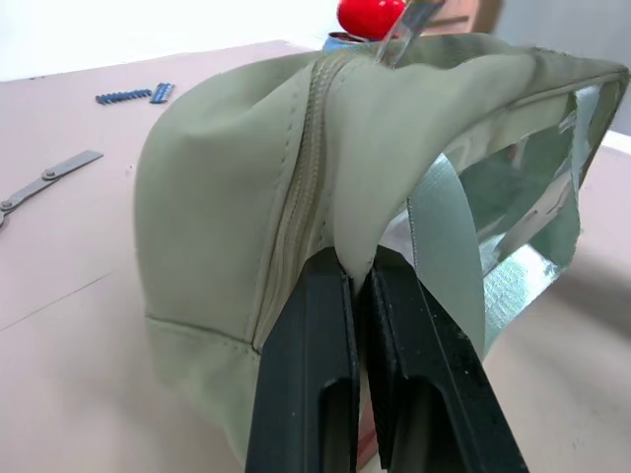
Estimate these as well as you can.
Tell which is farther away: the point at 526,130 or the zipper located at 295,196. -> point at 526,130
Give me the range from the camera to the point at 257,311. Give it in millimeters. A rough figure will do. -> 111
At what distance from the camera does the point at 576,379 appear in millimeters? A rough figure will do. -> 223
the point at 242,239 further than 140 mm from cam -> no
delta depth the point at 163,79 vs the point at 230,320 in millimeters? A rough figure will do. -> 408
